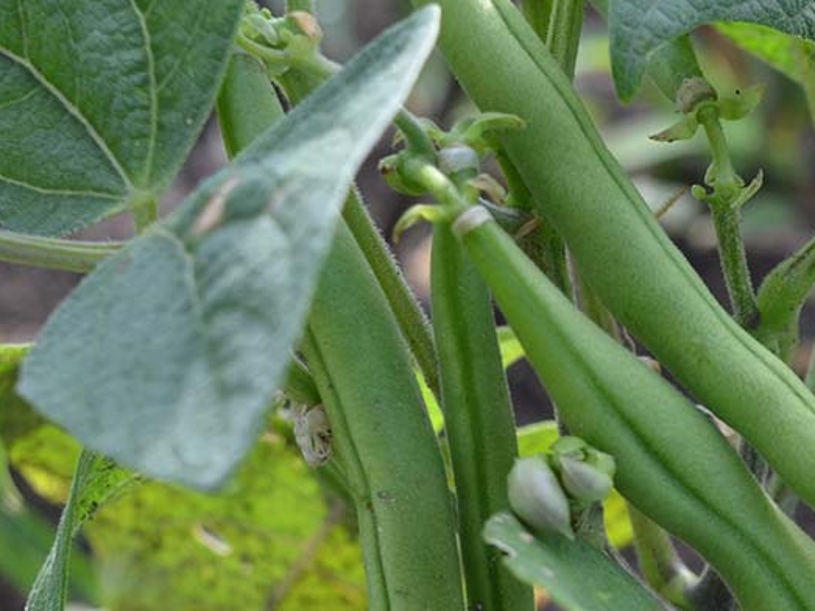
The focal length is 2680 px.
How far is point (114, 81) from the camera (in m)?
0.328
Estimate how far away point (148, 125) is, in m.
0.328
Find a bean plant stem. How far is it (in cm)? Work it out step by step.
Position in the image: (377, 248)
Opposite edges: (299, 67), (440, 392)
Span in pixels = √((440 − 299)² + (392 − 67)²) = 354 px
Physical span ≈ 4.3 cm
Depth = focal length × physical span / span in pixels = 2680 × 4.3 / 354 = 32.6 cm
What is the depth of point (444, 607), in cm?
31.0
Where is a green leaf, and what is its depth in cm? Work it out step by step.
Position in the image: (220, 284)
Opposite edges: (94, 448), (430, 8)
Span in pixels = √((430 − 94)² + (448 − 8)²) = 554 px
Physical span ≈ 5.6 cm
Depth = focal length × physical span / span in pixels = 2680 × 5.6 / 554 = 27.1 cm
